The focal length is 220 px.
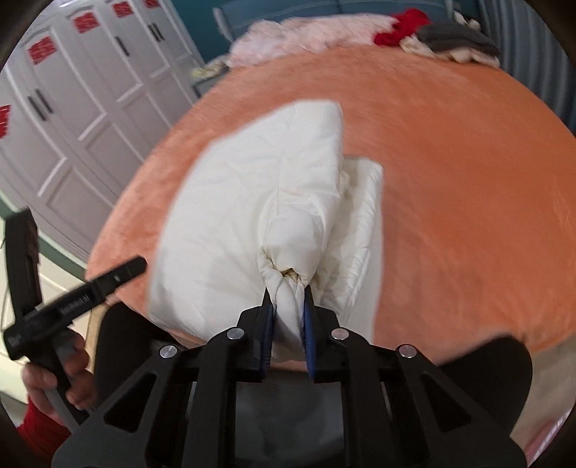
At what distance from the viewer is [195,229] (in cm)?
19.1

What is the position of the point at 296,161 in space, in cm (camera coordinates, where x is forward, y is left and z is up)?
(17.5, -0.7, 5.9)

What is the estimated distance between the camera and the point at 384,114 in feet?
1.359

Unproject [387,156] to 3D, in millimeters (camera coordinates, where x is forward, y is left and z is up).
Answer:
(338, -172, 132)

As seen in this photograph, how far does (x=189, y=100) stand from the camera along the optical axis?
1.587m

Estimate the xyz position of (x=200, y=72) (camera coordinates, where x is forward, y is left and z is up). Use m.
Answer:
(1.556, 0.816, 1.502)

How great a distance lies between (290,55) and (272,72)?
35.6cm

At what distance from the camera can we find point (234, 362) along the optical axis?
0.212ft

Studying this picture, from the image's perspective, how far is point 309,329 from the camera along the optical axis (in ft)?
0.266

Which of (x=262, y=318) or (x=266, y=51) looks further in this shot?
(x=266, y=51)

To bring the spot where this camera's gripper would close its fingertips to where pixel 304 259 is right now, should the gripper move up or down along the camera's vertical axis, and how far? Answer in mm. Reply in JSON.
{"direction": "up", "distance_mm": 23}

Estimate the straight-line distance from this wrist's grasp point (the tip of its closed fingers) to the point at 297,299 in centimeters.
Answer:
2.9

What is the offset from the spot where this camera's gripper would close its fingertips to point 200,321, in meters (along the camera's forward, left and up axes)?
(0.011, 0.063, -0.026)

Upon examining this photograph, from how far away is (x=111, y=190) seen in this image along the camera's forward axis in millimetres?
1004

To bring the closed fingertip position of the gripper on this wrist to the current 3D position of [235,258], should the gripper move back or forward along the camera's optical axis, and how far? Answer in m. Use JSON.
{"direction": "forward", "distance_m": 0.025}

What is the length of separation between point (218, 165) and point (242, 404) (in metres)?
0.274

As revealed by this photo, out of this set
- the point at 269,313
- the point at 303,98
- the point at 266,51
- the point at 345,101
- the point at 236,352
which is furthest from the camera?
the point at 266,51

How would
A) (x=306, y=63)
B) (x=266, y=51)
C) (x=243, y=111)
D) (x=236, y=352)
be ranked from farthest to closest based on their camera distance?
(x=266, y=51) > (x=306, y=63) > (x=243, y=111) > (x=236, y=352)

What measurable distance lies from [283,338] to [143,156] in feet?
5.256

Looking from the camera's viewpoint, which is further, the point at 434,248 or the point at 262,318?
the point at 434,248

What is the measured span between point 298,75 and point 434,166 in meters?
0.697

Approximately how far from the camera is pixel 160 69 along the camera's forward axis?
47.00 inches

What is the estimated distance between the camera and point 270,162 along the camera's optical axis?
0.638ft

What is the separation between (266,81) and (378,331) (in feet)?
3.186

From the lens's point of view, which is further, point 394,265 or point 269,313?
point 394,265

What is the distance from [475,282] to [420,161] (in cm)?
21.7

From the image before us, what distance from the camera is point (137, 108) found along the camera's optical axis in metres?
1.099
